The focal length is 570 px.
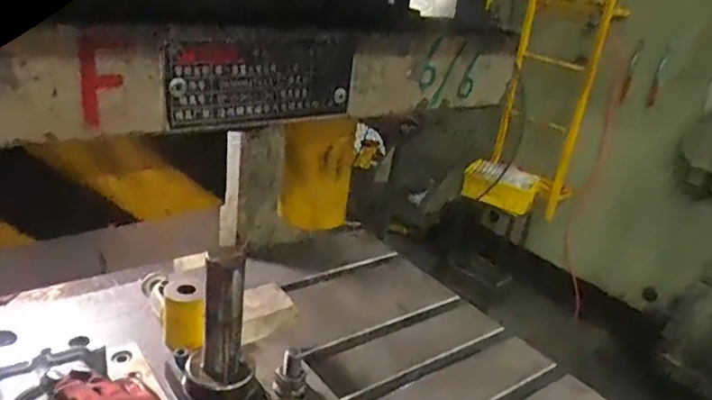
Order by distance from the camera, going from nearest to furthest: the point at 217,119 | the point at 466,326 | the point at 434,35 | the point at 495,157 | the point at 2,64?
the point at 2,64 → the point at 217,119 → the point at 434,35 → the point at 466,326 → the point at 495,157

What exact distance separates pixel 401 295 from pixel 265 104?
0.82 m

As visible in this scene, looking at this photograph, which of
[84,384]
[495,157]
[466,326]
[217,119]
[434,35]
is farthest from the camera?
[495,157]

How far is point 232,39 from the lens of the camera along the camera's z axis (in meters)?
0.25

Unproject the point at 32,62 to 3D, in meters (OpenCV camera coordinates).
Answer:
(-0.119, -0.051, 0.210)

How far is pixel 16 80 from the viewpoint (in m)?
0.21

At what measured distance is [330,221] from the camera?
40.8cm

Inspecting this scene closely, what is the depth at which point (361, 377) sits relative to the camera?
84.7 centimetres

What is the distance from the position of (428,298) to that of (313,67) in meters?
0.85

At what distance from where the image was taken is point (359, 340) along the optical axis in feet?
2.88

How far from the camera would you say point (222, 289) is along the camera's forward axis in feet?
1.81

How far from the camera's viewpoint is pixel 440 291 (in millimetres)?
1088

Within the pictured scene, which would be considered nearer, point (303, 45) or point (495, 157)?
point (303, 45)

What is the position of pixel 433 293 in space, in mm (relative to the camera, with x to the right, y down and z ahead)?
(148, 177, 1084)

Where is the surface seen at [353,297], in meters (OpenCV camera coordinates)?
(-0.004, 0.172, 1.004)

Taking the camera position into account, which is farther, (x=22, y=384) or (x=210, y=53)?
(x=22, y=384)

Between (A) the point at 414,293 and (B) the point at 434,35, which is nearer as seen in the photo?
(B) the point at 434,35

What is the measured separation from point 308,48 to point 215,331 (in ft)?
1.22

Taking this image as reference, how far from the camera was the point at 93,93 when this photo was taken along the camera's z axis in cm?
22.7

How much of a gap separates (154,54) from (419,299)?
0.89 metres

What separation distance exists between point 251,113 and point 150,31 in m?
0.06

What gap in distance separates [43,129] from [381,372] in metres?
0.72

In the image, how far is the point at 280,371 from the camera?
0.66 meters
